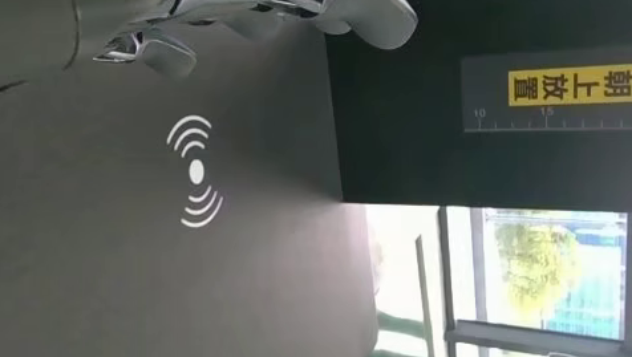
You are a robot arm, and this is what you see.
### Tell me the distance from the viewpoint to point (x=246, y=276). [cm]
31.9 cm

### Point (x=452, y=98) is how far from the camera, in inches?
15.0 in

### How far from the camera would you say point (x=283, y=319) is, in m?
0.358 m

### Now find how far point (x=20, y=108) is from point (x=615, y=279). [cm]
357.2 cm

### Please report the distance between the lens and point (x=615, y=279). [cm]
326.2 cm

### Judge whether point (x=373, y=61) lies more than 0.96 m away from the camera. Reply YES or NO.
NO

